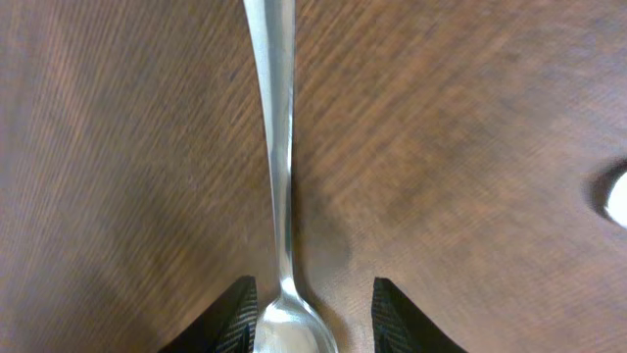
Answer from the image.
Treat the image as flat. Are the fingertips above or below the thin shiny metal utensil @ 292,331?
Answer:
The fingertips appear above the thin shiny metal utensil @ 292,331 in the image.
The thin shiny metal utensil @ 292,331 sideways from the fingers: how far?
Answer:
For the thin shiny metal utensil @ 292,331: 0.8 centimeters left.
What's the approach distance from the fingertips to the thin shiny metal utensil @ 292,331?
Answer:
I'd say 2.2 centimeters.
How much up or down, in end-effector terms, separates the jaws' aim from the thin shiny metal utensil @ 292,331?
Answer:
You need 4.4 centimeters down.
